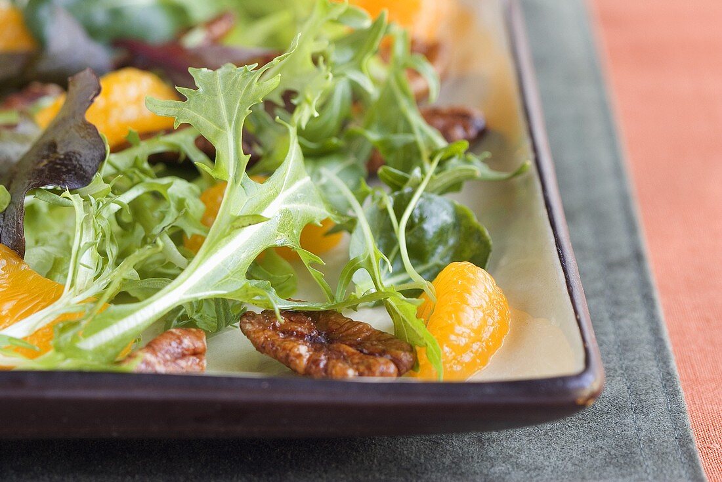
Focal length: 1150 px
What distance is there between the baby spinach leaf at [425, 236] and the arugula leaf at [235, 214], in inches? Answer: 1.6 in
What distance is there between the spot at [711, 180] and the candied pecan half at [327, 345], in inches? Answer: 5.3 in
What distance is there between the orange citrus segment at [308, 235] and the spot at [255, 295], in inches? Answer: 1.6 in
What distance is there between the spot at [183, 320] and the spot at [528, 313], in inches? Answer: 2.5 in
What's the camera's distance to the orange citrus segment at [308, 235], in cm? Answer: 23.7 cm
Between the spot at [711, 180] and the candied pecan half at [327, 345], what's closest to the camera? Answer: the candied pecan half at [327, 345]
